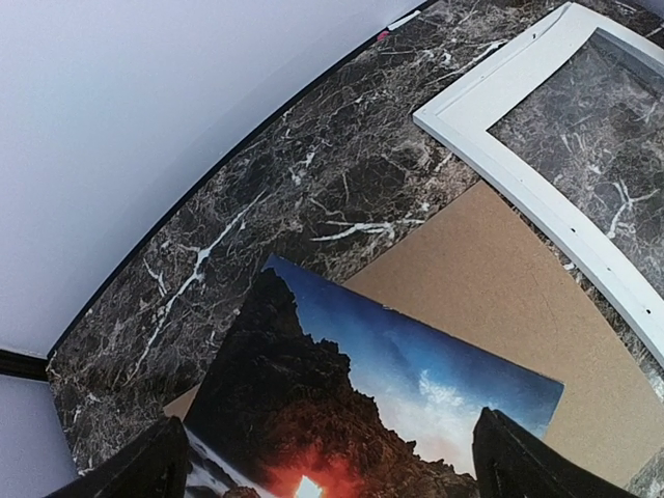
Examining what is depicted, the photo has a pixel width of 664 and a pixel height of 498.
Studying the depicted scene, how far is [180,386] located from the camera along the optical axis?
339mm

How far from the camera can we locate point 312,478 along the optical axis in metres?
0.263

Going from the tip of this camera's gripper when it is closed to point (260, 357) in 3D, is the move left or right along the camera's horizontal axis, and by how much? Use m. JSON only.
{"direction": "left", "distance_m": 0.061}

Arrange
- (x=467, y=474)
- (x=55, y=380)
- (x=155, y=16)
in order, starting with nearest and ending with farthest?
(x=467, y=474), (x=155, y=16), (x=55, y=380)

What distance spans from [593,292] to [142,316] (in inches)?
18.71

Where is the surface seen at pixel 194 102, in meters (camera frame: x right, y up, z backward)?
(-0.151, 0.173, -0.374)

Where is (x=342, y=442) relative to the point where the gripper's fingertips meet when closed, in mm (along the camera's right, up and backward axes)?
(14, -107, -176)

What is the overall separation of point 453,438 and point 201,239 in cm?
33.1

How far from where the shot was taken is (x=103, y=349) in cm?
39.5

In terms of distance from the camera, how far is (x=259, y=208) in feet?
1.261

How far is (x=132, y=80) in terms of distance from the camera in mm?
306

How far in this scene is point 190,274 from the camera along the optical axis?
38.5 centimetres

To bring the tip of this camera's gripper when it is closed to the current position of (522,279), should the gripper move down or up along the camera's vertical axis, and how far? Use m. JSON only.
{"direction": "up", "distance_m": 0.029}

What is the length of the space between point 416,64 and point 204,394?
1.464 feet

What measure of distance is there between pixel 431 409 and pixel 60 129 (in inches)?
17.35

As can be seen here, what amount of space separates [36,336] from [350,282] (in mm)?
502

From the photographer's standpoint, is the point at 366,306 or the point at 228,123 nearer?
the point at 366,306

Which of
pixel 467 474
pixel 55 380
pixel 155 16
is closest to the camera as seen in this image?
pixel 467 474

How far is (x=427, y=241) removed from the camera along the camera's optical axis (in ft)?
1.009

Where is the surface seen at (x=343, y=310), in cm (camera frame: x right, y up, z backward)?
(1.8, -5.3, -31.0)

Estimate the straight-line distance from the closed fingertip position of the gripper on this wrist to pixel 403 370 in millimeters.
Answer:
198

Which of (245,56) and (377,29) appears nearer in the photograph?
(245,56)

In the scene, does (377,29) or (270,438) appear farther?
(377,29)

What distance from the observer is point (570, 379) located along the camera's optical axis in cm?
22.4

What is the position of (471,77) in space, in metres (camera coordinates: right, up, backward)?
(0.166, 0.194, -0.344)

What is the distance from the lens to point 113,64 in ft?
0.924

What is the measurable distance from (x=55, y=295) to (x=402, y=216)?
47.5cm
